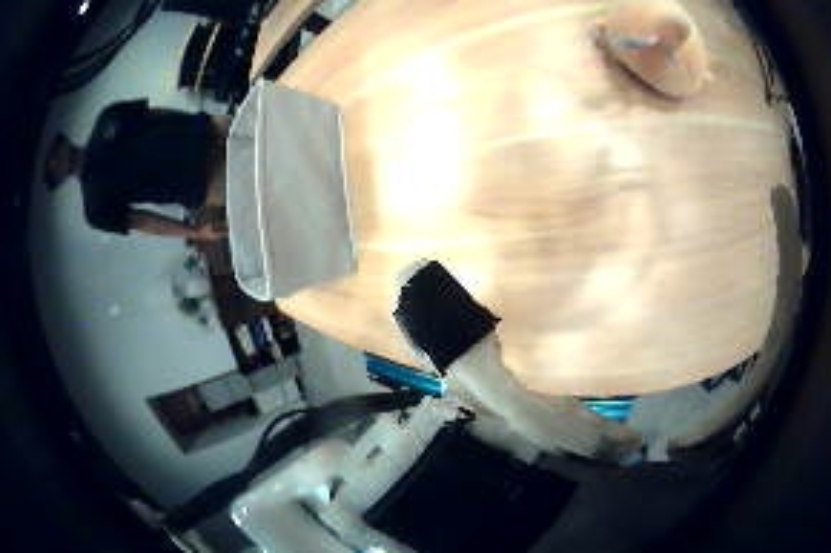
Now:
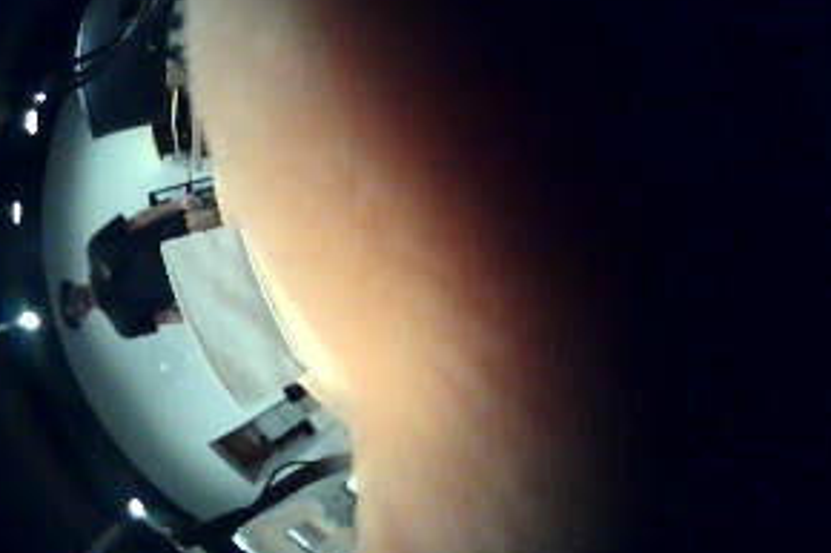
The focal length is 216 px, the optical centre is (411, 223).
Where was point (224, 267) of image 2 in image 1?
[318, 128]
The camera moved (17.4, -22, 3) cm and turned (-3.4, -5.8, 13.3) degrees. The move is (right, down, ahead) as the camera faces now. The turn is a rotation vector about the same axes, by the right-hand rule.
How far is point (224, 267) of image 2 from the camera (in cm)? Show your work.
Same point in image 1: (318, 128)
Lens distortion: too large to triangulate
Estimated depth ≈ 30.1 cm
